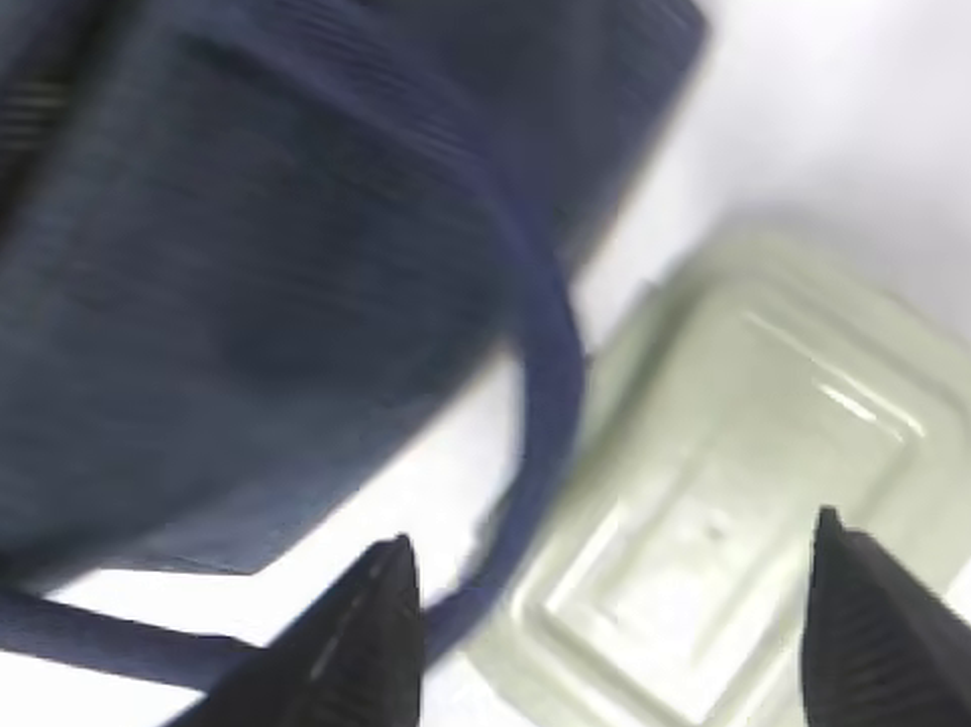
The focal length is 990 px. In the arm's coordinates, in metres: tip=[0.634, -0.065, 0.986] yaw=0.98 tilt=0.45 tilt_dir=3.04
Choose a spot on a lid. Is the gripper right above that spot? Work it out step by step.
Lid: at (760, 530)
Going straight down, the gripper lands at: (719, 474)
Offset right in the picture ≈ 0.010 m
Offset up in the picture ≈ -0.014 m
Picture right, in the arm's axes = (cos(yaw), sin(yaw)) = (cos(0.98), sin(0.98)) = (0.557, 0.830)
Picture up, in the arm's axes = (-sin(yaw), cos(yaw)) = (-0.830, 0.557)
Move = offset right × picture right + offset up × picture up = 0.010 × (0.557, 0.830) + (-0.014) × (-0.830, 0.557) = (0.017, 0.001) m
Target = tip + move = (0.634, -0.065) + (0.017, 0.001) = (0.651, -0.064) m
Length of the move = √(0.017² + 0.001²) = 0.017 m
Lined up (within 0.02 m)? 0.017 < 0.02, so yes
